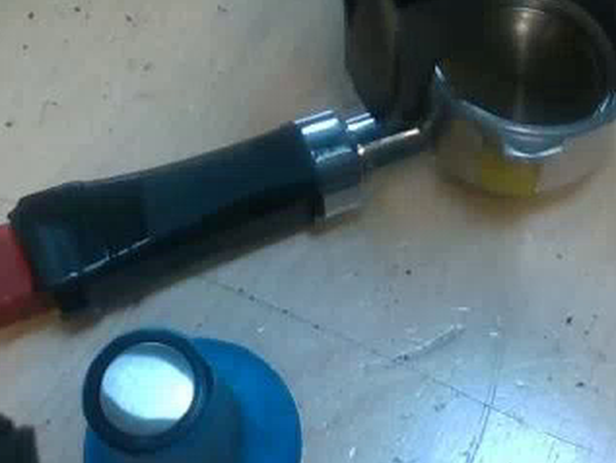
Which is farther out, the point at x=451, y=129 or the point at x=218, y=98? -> the point at x=218, y=98
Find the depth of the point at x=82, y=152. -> 32.1 cm
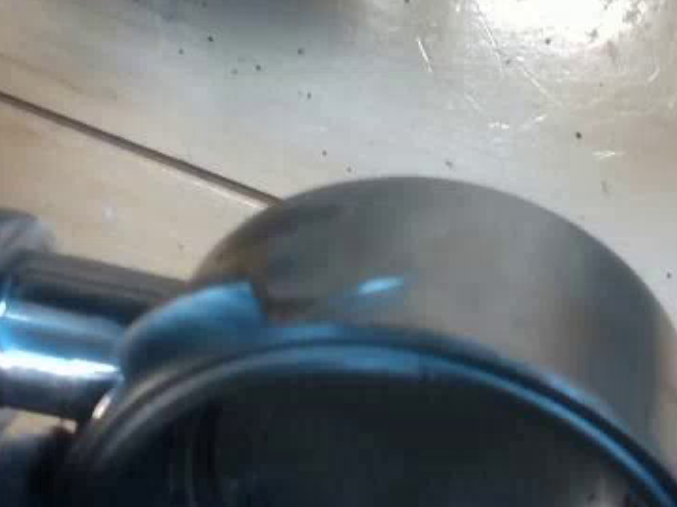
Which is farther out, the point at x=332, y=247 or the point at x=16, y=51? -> the point at x=16, y=51
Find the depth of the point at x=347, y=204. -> 11.6 cm
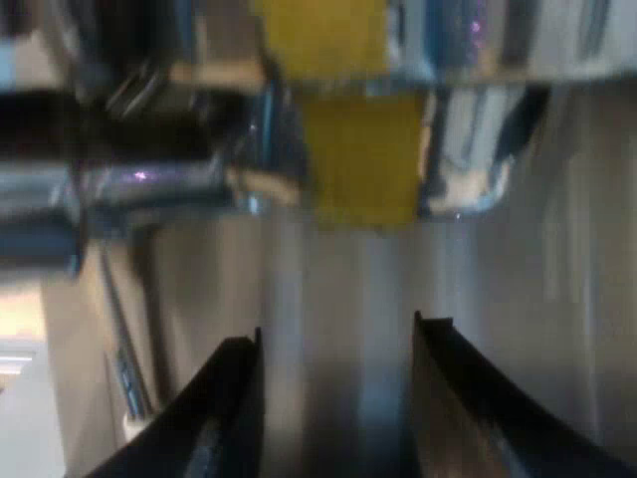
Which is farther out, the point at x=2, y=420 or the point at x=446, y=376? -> the point at x=2, y=420
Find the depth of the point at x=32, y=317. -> 36.5 cm
